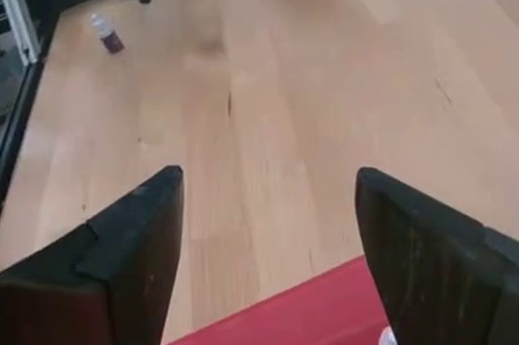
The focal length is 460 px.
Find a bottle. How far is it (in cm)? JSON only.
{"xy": [107, 31], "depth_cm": 51.0}
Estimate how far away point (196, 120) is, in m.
0.409
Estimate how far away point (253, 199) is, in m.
0.333
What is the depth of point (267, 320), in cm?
21.9
